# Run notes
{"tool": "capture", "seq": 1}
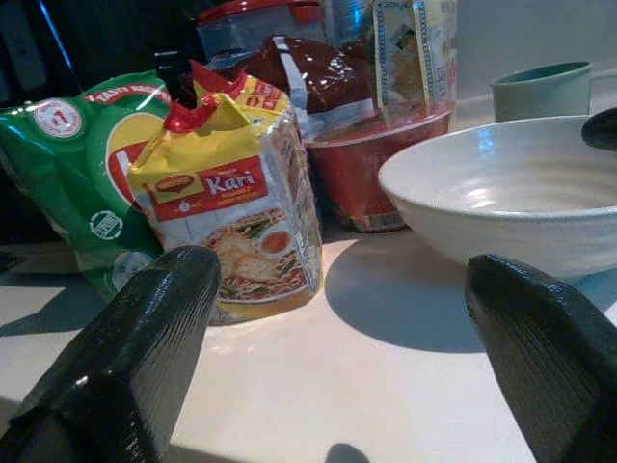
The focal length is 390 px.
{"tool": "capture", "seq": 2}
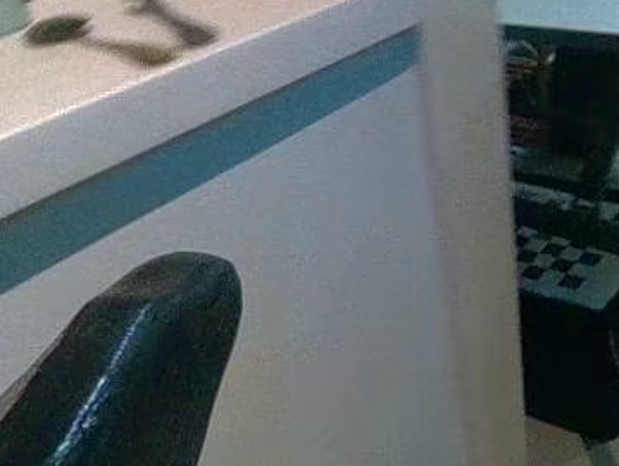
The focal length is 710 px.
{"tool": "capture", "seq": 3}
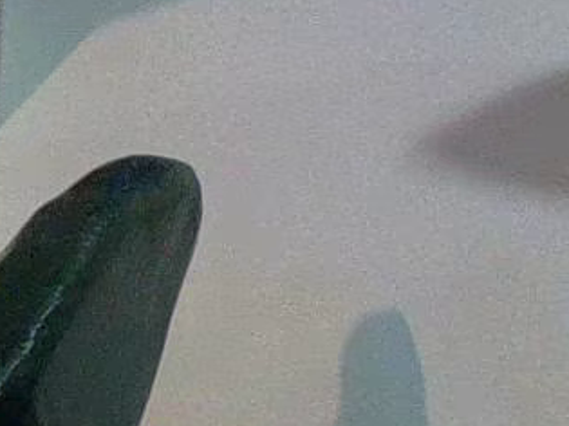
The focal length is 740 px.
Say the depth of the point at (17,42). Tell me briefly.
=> 16.5 in.
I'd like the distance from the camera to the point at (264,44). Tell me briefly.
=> 13.2 in.
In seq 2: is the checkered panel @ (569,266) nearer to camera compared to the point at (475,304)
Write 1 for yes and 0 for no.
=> 0
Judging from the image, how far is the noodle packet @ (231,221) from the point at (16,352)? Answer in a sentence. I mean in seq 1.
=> My estimate is 8.4 in.
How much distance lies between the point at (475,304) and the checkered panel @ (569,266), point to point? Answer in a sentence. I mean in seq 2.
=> The distance is about 21.0 in.
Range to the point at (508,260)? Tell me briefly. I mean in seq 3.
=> 7.5 in from the camera.
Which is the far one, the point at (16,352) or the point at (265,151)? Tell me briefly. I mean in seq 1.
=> Looks like the point at (16,352).
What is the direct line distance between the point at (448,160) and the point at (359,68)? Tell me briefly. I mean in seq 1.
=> About 7.0 in.
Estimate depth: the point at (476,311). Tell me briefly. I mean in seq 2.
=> Maybe 24.5 in.
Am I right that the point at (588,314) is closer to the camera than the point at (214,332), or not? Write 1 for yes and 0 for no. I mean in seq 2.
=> 0
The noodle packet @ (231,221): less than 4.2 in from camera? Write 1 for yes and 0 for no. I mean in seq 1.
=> 0
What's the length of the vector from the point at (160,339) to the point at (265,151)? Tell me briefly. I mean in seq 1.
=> Straight line: 6.3 in.
